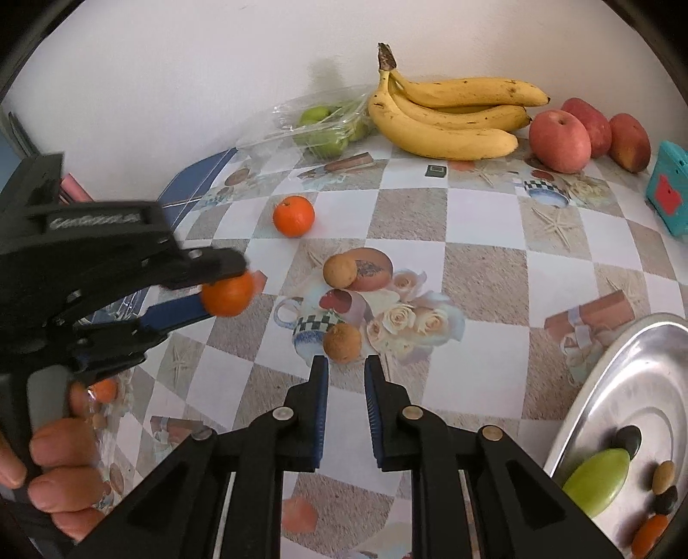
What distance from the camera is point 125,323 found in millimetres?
113

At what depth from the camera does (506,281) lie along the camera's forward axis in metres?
0.162

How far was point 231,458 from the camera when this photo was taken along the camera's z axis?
0.197 feet

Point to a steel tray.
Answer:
[611,379]

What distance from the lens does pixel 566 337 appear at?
12.9 centimetres

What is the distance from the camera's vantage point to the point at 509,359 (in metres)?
0.140

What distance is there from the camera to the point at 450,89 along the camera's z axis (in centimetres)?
20.8

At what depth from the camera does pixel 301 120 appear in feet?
1.115

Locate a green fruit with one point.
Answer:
[597, 482]

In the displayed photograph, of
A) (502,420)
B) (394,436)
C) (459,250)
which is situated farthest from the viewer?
(459,250)

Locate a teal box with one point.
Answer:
(668, 193)

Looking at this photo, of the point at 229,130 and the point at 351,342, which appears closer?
the point at 351,342

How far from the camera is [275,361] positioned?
0.643 feet

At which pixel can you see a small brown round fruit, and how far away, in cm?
(342, 342), 16.9 cm

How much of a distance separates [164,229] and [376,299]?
0.489 ft

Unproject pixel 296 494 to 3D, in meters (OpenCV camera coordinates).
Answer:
(-0.031, 0.136, 0.141)

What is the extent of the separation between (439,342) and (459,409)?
0.152 feet

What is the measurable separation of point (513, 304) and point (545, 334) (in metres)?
0.032

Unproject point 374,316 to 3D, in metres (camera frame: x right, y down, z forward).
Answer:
(0.022, 0.015, 0.186)

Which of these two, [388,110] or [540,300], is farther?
[388,110]

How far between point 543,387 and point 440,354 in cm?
7.5
